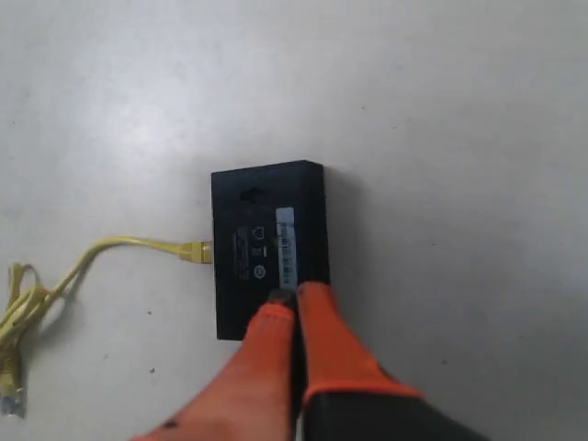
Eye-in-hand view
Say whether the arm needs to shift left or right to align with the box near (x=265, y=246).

Left.

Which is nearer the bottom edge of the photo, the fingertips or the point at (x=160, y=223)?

The fingertips.

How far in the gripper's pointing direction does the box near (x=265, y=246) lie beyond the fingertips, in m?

0.091 m.

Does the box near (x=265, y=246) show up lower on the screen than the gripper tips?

No.

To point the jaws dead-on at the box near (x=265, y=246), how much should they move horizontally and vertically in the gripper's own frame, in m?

Left 0.013 m, down 0.021 m.

